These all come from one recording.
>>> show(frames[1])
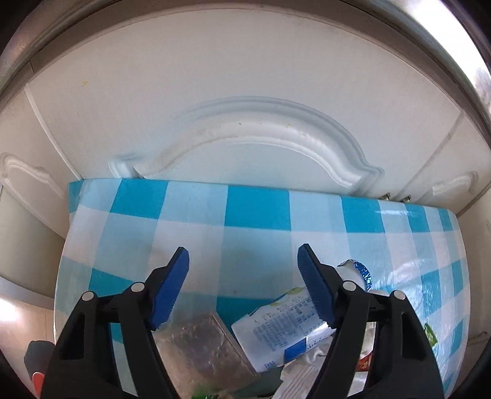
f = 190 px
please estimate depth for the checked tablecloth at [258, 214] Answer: 156 millimetres.
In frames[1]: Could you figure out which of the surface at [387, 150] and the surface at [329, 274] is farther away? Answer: The surface at [387, 150].
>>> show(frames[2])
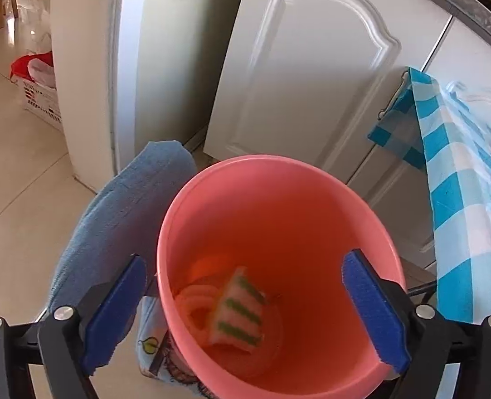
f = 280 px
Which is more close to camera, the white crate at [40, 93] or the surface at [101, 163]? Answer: The surface at [101, 163].
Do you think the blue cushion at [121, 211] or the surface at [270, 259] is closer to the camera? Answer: The blue cushion at [121, 211].
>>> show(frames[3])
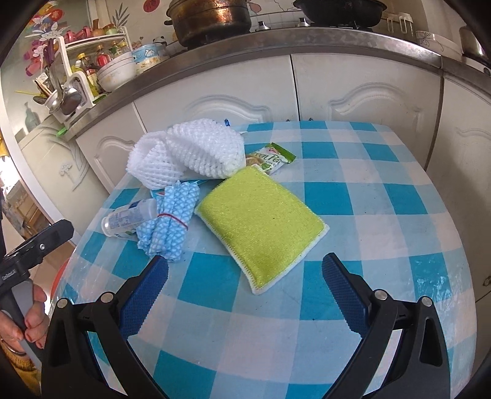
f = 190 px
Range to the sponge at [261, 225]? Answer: 171 millimetres.
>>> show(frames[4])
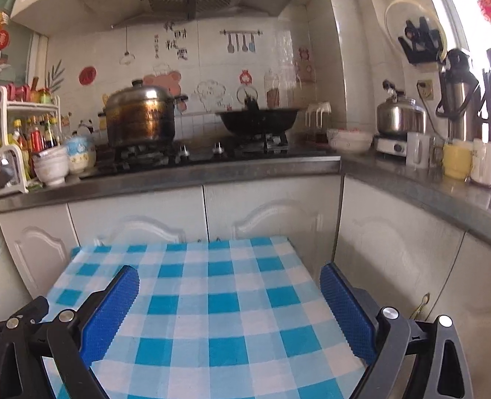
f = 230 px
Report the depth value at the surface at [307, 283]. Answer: 430 millimetres.
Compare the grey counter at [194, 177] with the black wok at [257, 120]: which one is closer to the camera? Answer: The grey counter.
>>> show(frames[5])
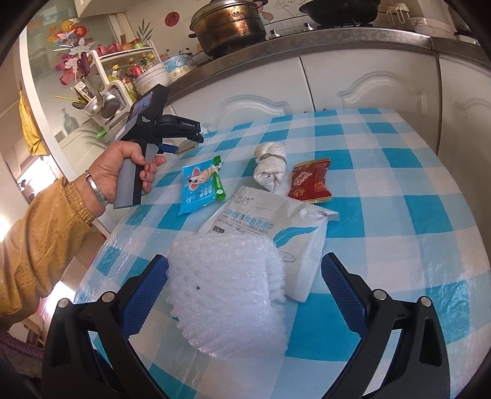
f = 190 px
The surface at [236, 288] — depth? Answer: 104 millimetres.
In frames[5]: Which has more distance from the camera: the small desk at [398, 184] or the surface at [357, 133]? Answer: The surface at [357, 133].
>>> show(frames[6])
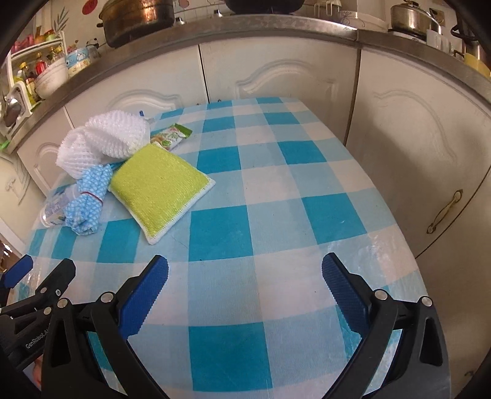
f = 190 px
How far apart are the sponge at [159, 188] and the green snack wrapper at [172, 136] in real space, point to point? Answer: 117 millimetres.
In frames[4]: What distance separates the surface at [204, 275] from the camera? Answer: 463 millimetres.
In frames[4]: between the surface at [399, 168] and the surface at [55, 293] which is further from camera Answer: The surface at [399, 168].
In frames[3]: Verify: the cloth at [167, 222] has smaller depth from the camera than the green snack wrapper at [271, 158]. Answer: Yes.
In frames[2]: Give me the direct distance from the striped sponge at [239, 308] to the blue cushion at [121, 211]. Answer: 185 millimetres.
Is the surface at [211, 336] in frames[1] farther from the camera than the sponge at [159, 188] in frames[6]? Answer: No.
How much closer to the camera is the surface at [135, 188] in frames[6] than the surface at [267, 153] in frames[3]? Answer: 78 millimetres.
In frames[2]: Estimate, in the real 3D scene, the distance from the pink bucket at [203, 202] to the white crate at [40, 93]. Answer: 960 millimetres.
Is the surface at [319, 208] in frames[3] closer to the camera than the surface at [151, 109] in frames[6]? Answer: Yes.
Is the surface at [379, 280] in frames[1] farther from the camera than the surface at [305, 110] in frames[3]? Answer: No.
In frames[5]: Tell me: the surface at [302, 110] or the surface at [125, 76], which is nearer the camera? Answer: The surface at [302, 110].
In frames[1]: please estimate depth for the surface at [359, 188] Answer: 174 millimetres.
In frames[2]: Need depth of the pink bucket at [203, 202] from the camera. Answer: 245 millimetres.
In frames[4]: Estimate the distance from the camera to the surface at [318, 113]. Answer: 882 millimetres.
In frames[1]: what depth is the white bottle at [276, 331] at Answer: 81 millimetres.
